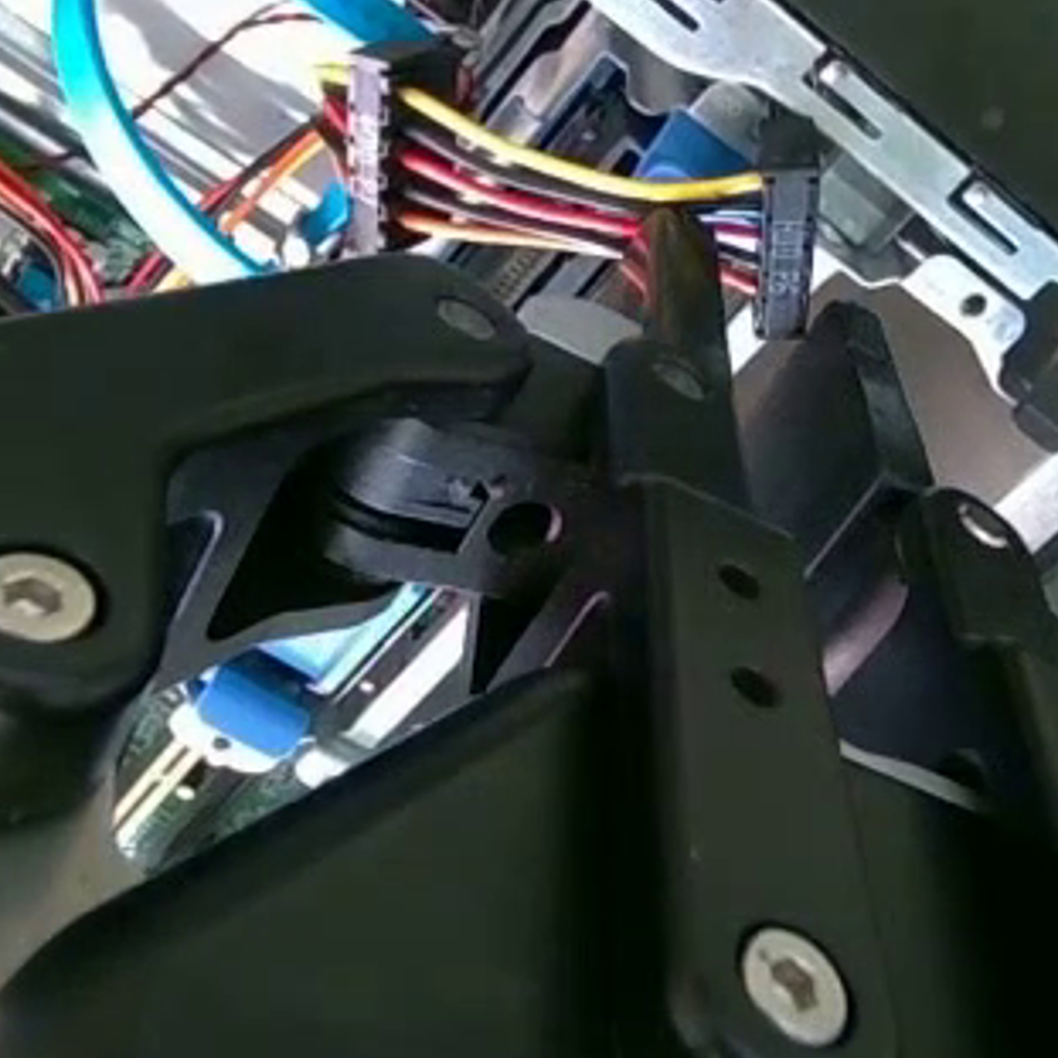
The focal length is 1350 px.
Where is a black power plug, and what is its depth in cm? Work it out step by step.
Location: (784, 256)
Opposite edges: (789, 113), (789, 338)
Span in pixels = 338 - 113 = 225 px
Physical span ≈ 2.5 cm
Distance = focal length * physical span / span in pixels = 1350 * 2.5 / 225 = 15.0 cm
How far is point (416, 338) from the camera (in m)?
0.103
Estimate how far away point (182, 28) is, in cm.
30.6
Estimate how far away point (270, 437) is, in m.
0.089
